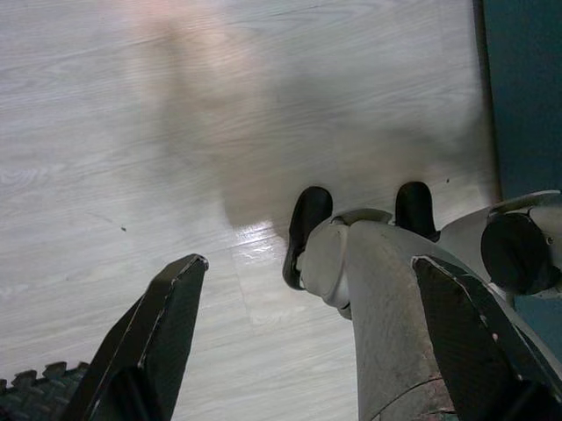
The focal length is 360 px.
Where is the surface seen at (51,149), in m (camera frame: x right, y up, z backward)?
(-0.380, 0.095, -0.579)

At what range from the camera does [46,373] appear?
0.66m

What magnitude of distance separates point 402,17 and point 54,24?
0.56m

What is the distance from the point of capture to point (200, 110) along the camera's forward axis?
59.0cm

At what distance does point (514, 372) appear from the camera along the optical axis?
2.59 inches

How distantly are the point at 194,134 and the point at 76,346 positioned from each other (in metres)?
0.45

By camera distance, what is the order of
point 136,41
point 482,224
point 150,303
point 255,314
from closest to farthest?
1. point 150,303
2. point 482,224
3. point 136,41
4. point 255,314

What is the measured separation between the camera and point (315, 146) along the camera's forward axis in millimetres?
628

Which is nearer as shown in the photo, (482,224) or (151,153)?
(482,224)

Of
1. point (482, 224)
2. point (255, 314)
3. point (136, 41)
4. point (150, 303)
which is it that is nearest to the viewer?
point (150, 303)

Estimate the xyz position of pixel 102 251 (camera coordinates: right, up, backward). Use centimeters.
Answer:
(-32.2, -7.8, -63.0)

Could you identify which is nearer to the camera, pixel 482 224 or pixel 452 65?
pixel 482 224

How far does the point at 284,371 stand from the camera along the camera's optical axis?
73.1 centimetres

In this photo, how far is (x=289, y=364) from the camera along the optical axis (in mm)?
730

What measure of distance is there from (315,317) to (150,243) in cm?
34.9

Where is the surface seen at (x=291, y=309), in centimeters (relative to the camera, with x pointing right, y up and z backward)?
(1.6, -20.0, -70.3)

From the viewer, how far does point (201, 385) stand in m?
0.70

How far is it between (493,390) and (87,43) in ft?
2.17

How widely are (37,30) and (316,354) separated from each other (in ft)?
2.46

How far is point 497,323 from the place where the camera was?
0.07 meters

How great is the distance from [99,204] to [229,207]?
0.22m

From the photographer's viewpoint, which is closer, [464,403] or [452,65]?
[464,403]

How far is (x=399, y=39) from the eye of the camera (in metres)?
0.62
